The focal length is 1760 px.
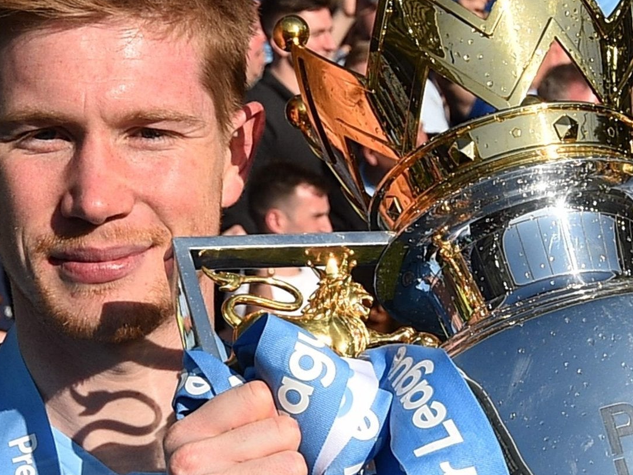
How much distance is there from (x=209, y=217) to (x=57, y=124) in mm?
239

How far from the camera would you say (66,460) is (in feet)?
7.75

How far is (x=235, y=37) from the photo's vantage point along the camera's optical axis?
7.97 feet

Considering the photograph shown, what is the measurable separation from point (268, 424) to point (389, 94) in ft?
1.57

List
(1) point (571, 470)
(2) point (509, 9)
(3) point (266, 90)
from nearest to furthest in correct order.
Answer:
1. (1) point (571, 470)
2. (2) point (509, 9)
3. (3) point (266, 90)

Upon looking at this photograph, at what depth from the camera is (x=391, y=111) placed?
2.15 m

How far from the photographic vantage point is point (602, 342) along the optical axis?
73.0 inches

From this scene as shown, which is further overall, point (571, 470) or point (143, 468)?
point (143, 468)

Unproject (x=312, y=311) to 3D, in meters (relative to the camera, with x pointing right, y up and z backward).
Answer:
(0.00, -0.09, -2.12)

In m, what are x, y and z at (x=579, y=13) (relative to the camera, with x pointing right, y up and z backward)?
(0.32, 0.27, -2.15)

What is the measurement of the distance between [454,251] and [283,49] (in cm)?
36

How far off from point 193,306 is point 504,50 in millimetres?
477

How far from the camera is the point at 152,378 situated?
2395 millimetres

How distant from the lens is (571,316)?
6.19 feet

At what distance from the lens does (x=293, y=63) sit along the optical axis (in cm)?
223

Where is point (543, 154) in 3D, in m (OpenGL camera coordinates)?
(0.26, 0.10, -2.03)

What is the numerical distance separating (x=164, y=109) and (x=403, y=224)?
1.20 feet

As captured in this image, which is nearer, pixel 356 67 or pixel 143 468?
pixel 143 468

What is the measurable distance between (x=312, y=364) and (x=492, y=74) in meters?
0.44

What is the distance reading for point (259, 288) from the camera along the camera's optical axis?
4187 millimetres

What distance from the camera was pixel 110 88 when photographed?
223 centimetres

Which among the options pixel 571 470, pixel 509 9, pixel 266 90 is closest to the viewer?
pixel 571 470

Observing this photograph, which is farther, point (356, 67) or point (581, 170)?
point (356, 67)
